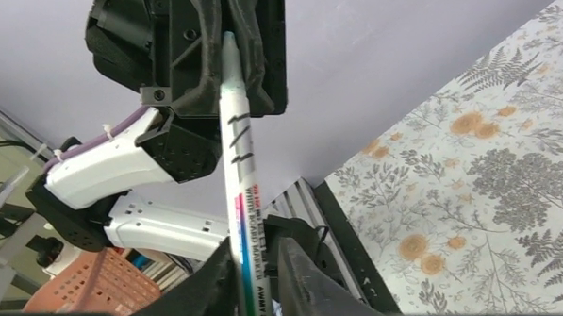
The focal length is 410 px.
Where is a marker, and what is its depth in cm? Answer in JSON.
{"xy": [245, 216], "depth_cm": 12.9}
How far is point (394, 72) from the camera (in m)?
0.727
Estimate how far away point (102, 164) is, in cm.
41.2
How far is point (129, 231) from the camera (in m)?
0.500
